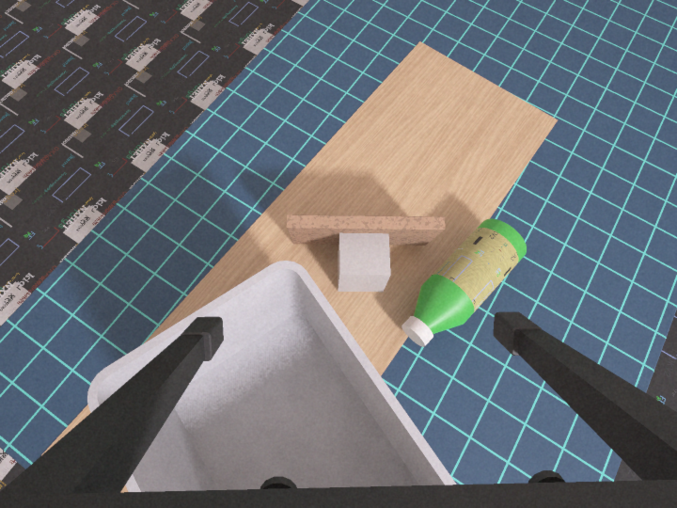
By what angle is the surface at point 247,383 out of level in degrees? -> 0 deg.
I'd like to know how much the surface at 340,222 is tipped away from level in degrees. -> 12 deg.
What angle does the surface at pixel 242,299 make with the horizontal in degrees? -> 90 deg.
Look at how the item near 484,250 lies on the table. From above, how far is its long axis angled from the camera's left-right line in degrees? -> 45 deg.
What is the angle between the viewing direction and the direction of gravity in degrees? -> 21 deg.
